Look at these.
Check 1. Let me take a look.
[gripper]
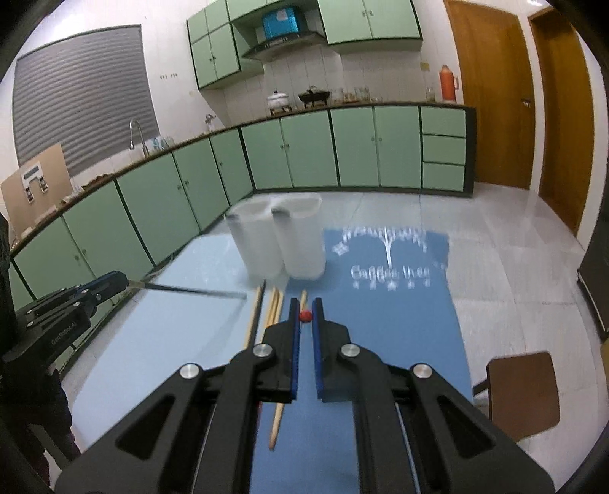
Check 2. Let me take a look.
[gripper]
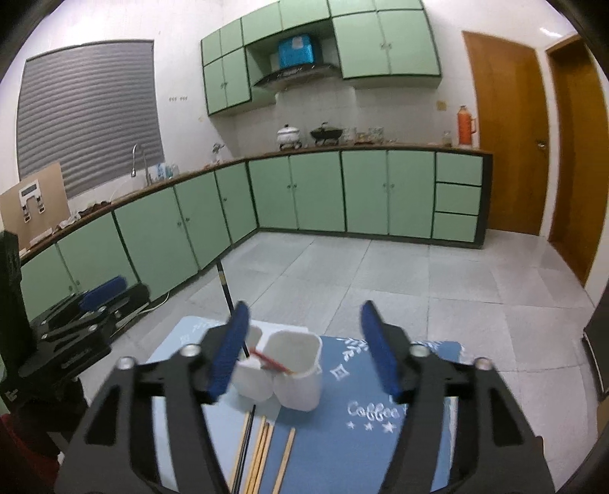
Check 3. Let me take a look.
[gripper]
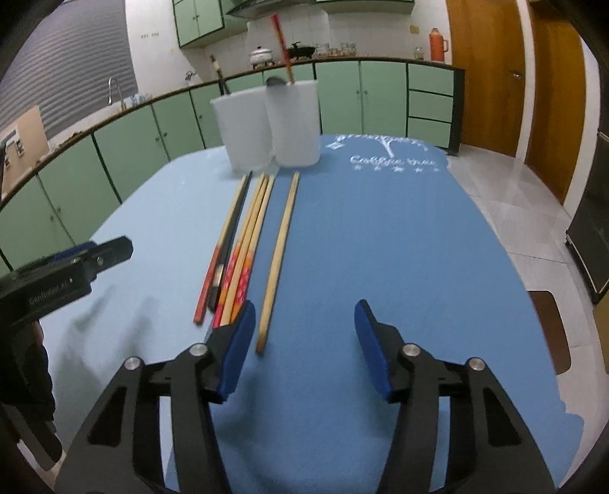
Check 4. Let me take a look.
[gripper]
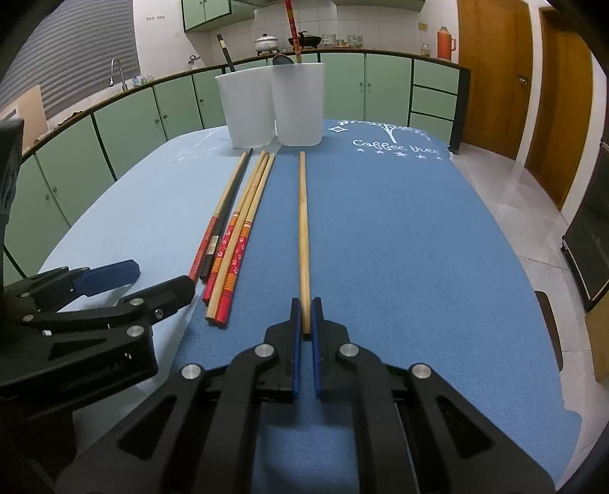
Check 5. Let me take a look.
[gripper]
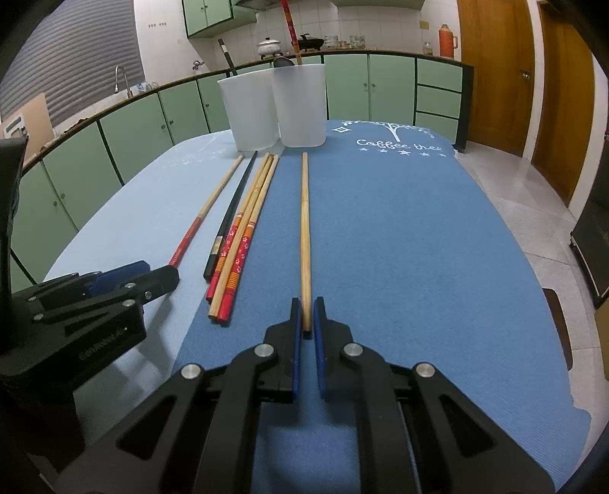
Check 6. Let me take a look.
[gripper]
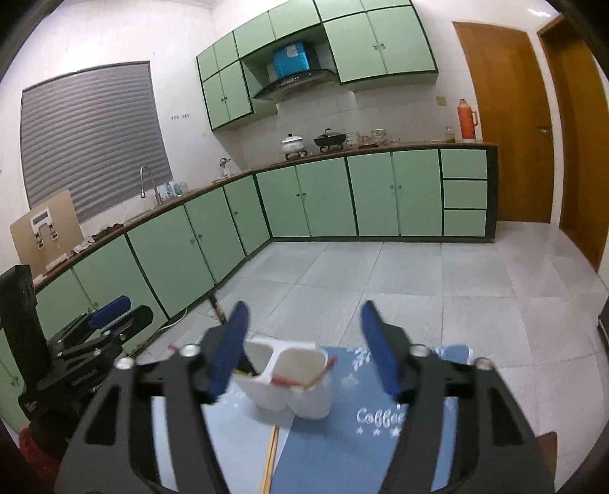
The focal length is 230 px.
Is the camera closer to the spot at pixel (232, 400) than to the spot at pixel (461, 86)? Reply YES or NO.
YES
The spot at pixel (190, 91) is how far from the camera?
roughly 1.91 m
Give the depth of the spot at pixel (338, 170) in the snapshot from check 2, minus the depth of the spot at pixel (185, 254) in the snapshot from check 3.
1.57 m
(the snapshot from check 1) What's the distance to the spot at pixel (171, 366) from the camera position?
roughly 0.27 m
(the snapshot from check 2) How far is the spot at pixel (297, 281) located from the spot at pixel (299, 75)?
roughly 1.73 m
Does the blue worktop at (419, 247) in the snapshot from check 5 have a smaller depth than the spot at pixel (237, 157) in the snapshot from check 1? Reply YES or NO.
YES
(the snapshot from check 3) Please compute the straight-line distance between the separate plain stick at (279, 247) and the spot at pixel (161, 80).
roughly 2.57 m
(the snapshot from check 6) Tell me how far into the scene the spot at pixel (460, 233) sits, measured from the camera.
roughly 1.54 m
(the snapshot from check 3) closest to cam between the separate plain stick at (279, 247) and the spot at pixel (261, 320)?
the spot at pixel (261, 320)
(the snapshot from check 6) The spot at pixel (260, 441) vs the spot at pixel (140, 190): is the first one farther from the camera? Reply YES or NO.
NO
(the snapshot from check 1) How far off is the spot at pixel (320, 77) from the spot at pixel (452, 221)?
roughly 1.88 m
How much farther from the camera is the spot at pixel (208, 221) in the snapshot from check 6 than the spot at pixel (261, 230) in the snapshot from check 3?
1.48 m
